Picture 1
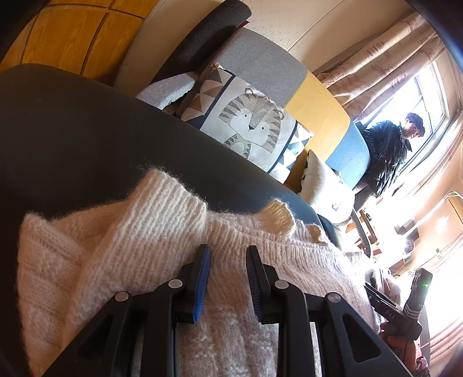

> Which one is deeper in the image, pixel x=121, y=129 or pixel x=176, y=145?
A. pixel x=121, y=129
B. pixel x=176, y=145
B
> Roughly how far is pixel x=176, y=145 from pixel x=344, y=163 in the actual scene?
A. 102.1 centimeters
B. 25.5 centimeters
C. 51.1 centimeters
A
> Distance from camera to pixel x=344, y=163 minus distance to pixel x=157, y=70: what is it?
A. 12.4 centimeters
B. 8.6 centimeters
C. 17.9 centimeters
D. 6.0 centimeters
A
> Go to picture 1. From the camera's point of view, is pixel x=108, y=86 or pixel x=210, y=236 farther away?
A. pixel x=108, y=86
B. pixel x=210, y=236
A
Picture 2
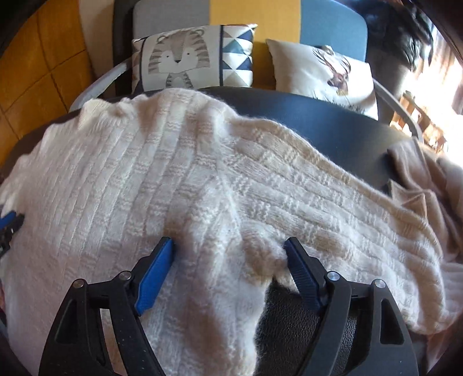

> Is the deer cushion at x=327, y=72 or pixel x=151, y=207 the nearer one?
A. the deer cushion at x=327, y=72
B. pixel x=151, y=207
B
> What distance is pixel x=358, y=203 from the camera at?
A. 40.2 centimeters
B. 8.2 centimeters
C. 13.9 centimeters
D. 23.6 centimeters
C
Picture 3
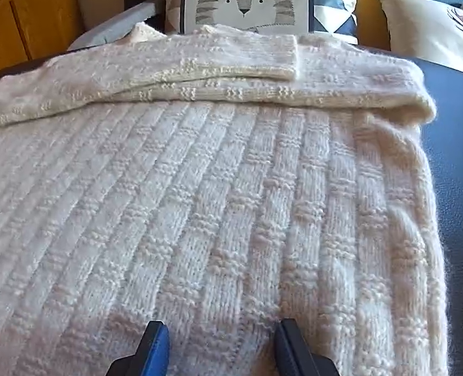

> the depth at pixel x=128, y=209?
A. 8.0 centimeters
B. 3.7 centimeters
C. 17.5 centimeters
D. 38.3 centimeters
C
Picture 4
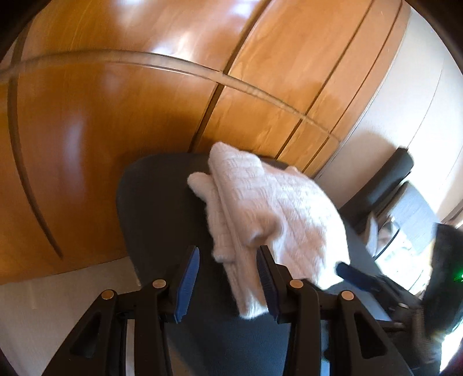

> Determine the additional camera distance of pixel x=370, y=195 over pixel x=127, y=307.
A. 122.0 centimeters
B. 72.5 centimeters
B
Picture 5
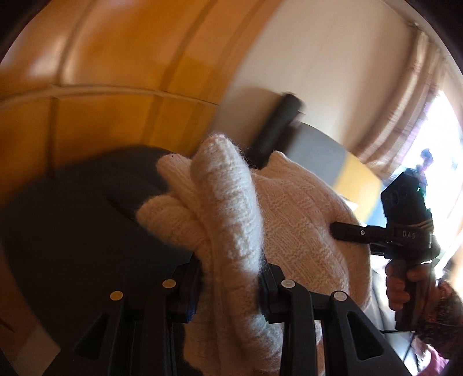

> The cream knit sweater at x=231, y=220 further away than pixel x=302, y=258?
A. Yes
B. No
B
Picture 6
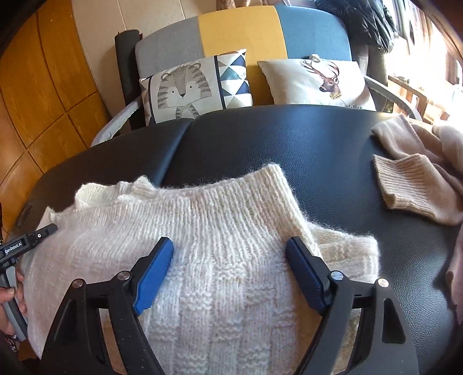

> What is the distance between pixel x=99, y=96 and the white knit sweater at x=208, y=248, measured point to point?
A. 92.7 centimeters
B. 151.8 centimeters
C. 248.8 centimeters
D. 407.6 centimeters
B
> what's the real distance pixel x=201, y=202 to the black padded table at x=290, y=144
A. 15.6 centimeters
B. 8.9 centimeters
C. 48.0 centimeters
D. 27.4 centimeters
A
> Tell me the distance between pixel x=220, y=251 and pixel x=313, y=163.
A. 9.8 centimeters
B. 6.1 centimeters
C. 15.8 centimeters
C
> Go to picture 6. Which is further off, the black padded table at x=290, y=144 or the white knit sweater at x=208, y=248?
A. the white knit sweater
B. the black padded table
B
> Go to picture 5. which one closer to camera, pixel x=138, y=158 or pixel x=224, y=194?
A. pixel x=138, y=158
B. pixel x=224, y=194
B
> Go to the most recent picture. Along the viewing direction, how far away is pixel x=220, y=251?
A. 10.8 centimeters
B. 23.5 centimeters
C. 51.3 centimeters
A
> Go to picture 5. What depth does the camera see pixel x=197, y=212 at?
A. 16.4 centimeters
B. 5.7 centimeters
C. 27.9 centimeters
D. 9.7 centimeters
D
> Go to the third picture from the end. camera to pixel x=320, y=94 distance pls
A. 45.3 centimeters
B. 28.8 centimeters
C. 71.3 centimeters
A
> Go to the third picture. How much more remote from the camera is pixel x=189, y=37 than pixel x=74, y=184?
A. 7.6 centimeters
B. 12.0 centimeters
B
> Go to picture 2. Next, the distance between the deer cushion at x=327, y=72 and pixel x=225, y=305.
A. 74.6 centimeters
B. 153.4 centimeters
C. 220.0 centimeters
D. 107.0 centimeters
A
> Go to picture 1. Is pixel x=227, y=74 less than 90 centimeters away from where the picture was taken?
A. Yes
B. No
A
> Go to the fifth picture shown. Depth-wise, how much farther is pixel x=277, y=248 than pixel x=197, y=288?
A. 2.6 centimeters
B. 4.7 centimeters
B
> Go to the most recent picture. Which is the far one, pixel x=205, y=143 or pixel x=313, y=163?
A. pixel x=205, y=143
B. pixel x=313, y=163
A
